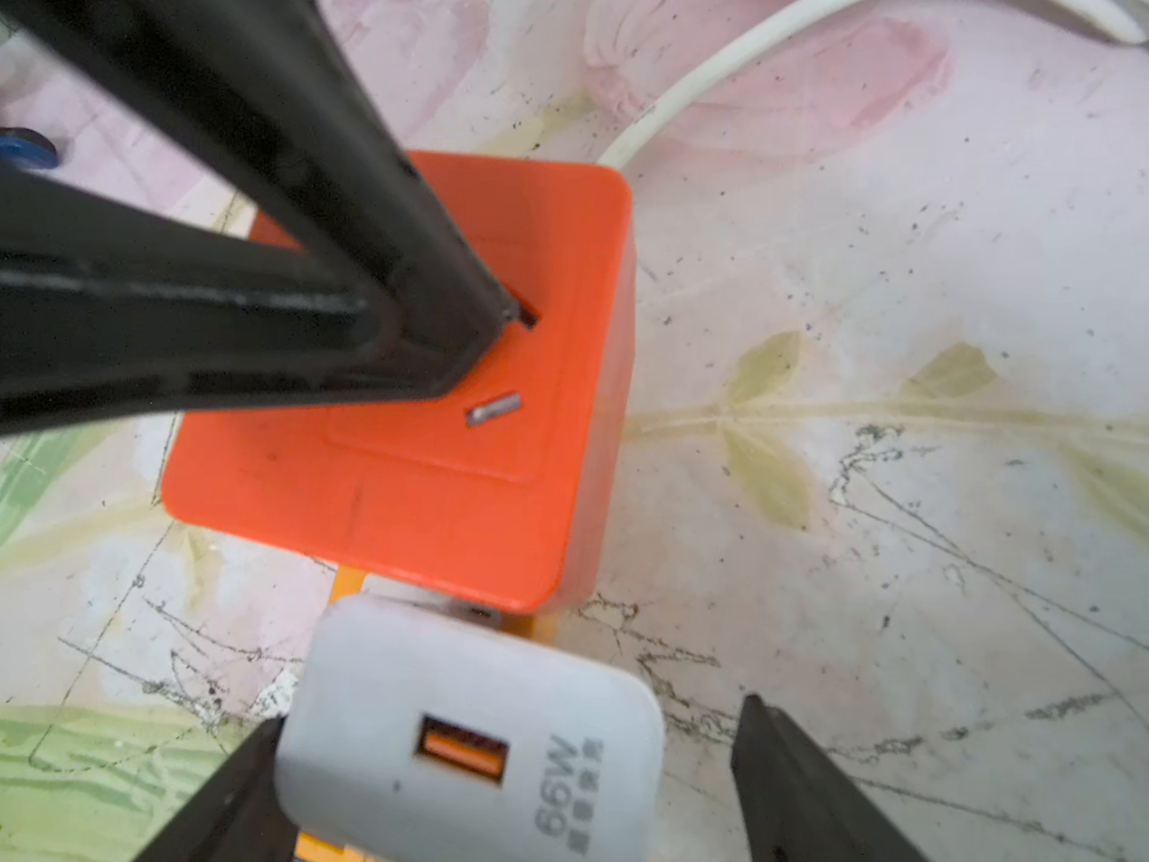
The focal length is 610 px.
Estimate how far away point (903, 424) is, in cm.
15.7
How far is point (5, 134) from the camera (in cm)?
23.6
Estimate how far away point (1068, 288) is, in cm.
15.8
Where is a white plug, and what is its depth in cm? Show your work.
Position in the image: (471, 747)
Edges: (293, 704), (653, 821)
Size in the image = sqrt((653 - 293)**2 + (821 - 704)**2) = 379 px
Physical size ~ 4.9 cm
Depth = focal length * physical size / size in the image = 610 * 4.9 / 379 = 7.9 cm
